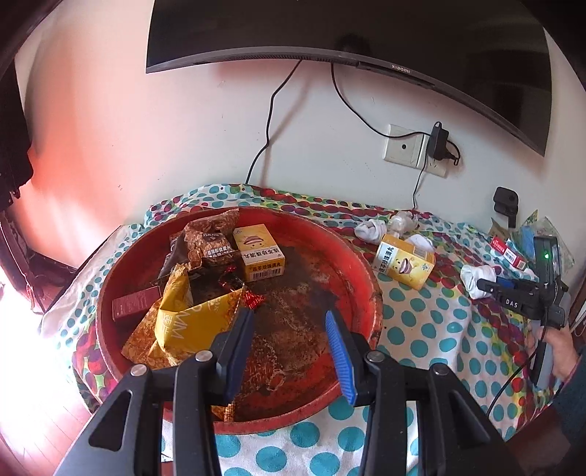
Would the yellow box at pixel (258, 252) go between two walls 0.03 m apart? no
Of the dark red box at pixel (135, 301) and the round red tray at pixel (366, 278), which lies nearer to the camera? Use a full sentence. In this photo, of the dark red box at pixel (135, 301) and the round red tray at pixel (366, 278), the one closer to the camera is the dark red box.
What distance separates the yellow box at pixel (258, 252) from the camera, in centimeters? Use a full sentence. The yellow box at pixel (258, 252) appears at a camera distance of 28.4 cm.
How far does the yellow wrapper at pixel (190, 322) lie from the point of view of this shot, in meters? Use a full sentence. In this image, the depth of the yellow wrapper at pixel (190, 322) is roughly 0.155 m.
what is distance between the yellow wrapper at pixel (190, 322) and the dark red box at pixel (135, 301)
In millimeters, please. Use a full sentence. The real-world distance between the yellow wrapper at pixel (190, 322) and the dark red box at pixel (135, 301) is approximately 101 mm.
